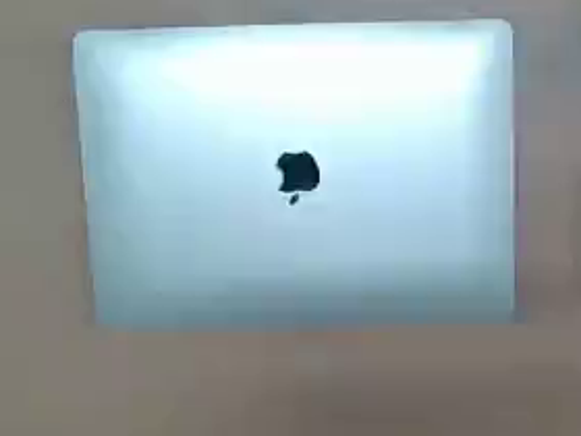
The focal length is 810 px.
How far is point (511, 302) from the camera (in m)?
0.589
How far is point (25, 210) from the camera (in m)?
0.578
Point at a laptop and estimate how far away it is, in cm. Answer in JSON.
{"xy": [291, 175], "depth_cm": 57.0}
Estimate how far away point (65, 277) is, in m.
0.586
